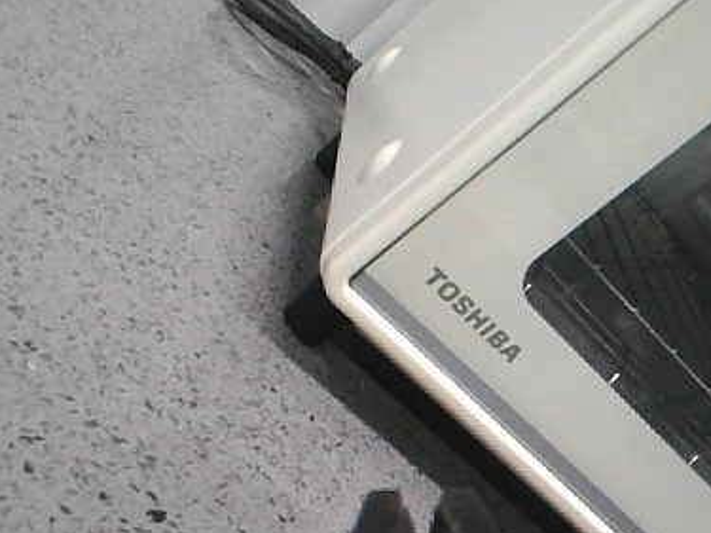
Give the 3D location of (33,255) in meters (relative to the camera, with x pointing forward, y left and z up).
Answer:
(0.240, 0.079, 0.003)

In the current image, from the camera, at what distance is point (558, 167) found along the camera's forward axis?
0.860 ft

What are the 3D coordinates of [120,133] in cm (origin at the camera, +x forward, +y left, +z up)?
(31.8, 7.7, 4.4)

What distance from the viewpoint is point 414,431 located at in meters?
0.323

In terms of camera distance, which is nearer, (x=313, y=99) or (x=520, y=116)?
(x=520, y=116)

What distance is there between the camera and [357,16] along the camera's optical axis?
24.06 inches

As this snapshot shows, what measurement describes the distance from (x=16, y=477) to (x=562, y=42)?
0.575 feet

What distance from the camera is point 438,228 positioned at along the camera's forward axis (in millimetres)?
274

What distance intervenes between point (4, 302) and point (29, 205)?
41 millimetres

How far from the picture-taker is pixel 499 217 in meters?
0.270

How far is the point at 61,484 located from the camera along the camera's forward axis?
0.639ft

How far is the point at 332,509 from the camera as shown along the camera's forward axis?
25.6 centimetres

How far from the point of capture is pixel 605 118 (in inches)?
10.00

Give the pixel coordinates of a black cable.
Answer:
(281,19)

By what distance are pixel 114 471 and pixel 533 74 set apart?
150 mm

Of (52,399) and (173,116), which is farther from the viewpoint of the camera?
(173,116)

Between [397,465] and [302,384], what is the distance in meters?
0.041

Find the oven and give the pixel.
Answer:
(444,103)

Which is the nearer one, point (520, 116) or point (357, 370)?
point (520, 116)
